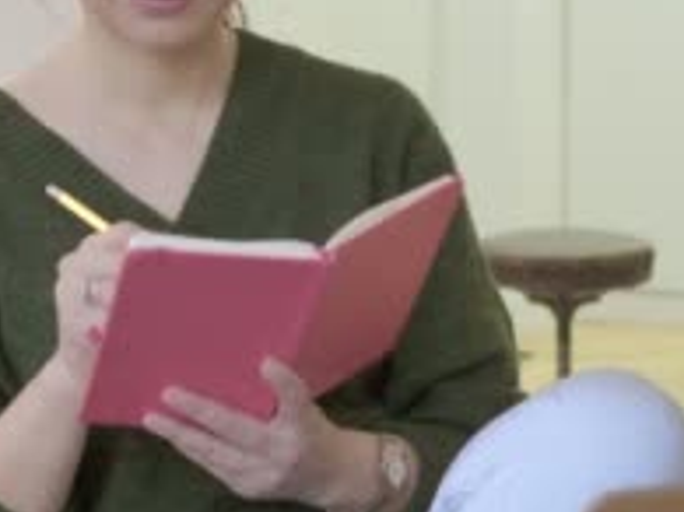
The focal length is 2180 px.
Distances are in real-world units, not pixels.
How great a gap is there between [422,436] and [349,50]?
365 cm

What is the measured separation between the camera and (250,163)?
5.07 feet

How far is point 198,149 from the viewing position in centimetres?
155

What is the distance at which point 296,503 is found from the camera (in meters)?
1.45

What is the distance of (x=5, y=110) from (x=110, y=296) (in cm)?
34

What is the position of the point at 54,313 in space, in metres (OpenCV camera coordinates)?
(-0.19, 0.04, 1.46)

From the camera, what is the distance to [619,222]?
610cm

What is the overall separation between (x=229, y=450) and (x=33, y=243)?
240 mm

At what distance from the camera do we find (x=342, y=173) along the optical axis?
1.58m

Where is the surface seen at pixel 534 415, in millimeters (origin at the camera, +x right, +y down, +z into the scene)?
(104, 86, 1171)

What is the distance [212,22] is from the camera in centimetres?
153

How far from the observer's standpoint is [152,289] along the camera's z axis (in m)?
1.15

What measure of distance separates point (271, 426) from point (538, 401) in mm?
205

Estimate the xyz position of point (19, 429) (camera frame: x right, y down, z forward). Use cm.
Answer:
(-20, 11, 133)

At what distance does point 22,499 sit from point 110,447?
9 cm

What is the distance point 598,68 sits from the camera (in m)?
6.07

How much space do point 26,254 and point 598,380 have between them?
46 cm

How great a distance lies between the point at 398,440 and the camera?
147 cm
